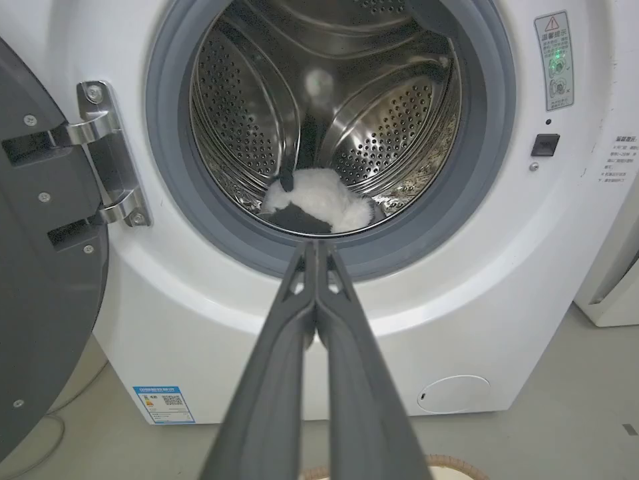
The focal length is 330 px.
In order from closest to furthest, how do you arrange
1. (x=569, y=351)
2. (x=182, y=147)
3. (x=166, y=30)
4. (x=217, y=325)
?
(x=166, y=30) → (x=182, y=147) → (x=217, y=325) → (x=569, y=351)

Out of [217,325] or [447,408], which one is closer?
[217,325]

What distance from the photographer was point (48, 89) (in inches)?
10.05

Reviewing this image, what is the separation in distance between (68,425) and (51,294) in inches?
18.49

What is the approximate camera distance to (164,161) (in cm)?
31.3

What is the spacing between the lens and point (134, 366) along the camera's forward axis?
453 mm

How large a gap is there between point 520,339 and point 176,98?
50.1 cm

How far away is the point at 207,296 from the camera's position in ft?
1.330

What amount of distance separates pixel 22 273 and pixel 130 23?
0.709 feet

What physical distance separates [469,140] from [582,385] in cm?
59.7

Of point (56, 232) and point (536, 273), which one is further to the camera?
point (536, 273)

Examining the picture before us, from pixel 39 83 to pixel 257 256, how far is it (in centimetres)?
24.1

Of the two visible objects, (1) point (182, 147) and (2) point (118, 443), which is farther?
(2) point (118, 443)

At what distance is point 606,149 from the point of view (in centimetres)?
29.4

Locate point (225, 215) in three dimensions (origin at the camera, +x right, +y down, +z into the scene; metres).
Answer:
(-0.111, -0.028, 0.386)

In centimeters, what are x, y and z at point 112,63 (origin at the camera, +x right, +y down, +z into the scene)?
(-17.3, -14.7, 26.5)

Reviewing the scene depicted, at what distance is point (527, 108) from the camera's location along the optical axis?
292 mm

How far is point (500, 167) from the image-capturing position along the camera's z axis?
1.067 feet

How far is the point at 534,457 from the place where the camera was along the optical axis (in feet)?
1.689

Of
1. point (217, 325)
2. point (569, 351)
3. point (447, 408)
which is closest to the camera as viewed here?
point (217, 325)

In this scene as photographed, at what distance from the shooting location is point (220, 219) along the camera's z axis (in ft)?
1.178

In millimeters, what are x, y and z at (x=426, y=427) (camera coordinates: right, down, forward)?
(183, 320, 560)

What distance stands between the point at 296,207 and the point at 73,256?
276 mm
